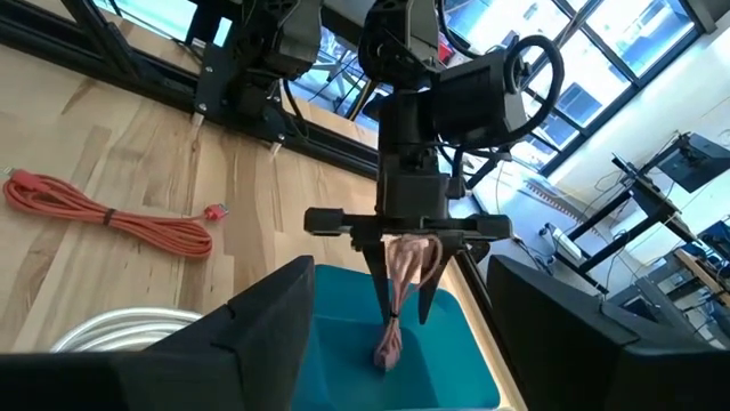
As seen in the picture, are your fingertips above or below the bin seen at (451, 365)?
Above
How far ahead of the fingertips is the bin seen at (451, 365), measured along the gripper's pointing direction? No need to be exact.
0.20 metres
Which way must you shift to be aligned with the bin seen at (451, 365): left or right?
Right
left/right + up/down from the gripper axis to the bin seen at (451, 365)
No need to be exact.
Right by 0.07 metres / down by 0.23 metres
